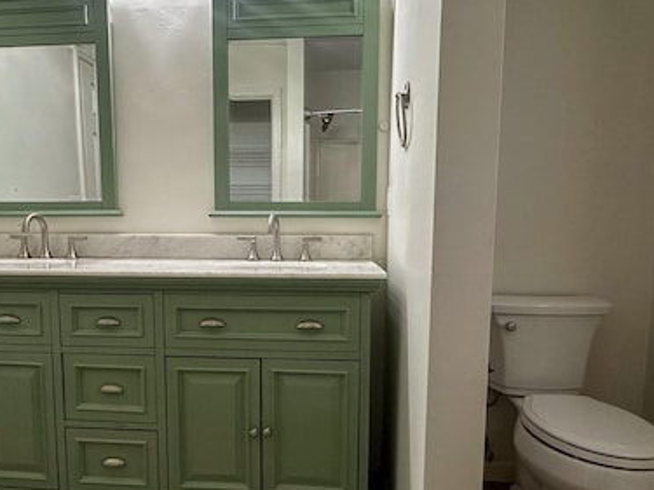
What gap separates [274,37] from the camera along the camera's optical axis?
1.77 meters

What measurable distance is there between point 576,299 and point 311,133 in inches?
44.7

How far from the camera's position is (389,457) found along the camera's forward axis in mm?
1545

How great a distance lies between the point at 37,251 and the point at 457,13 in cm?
176

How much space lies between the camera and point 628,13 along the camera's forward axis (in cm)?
173

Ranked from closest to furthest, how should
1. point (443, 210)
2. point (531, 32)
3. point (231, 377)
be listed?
point (443, 210) → point (231, 377) → point (531, 32)

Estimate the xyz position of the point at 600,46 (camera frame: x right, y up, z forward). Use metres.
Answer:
(0.95, 0.69, 1.73)

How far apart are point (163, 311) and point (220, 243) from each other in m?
0.51

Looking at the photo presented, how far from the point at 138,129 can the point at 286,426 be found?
1.28 m

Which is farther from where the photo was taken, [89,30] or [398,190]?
[89,30]

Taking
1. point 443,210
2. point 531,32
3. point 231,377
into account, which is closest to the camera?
point 443,210

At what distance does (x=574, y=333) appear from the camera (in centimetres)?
159

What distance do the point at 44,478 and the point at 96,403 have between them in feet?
1.00

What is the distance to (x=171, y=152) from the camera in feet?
5.95

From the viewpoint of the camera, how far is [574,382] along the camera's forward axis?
5.25 feet

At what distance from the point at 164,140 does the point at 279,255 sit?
655 millimetres

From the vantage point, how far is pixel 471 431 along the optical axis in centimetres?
91

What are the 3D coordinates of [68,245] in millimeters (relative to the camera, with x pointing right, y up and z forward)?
(-1057, -3, 1791)

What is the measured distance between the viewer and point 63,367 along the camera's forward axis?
133 centimetres

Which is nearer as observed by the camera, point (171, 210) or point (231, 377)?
point (231, 377)

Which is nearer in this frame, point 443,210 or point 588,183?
point 443,210

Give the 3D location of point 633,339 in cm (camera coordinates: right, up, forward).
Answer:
(113, -36, 176)

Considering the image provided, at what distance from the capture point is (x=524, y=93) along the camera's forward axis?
1.74 metres
